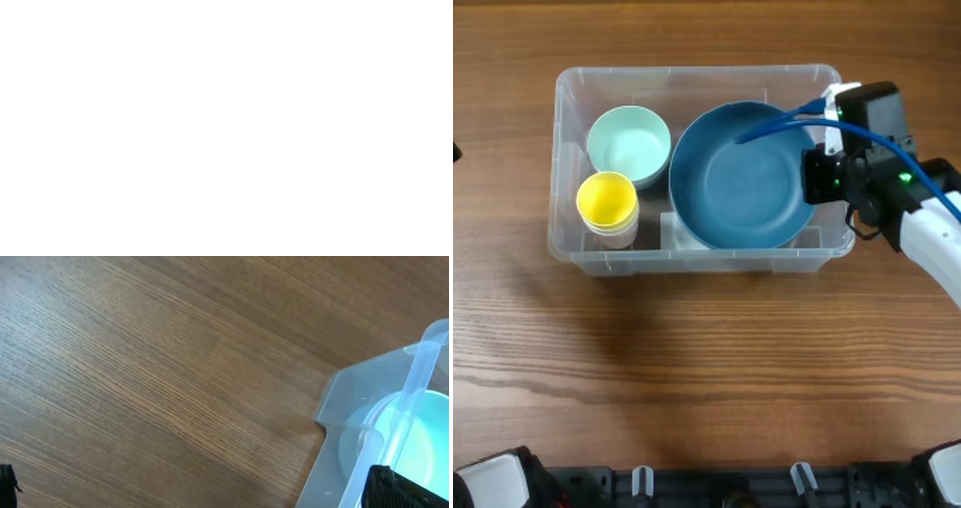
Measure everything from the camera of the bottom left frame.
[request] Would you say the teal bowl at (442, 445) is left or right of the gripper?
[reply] Right
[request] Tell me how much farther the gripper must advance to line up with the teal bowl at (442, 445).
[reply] 20.3 cm
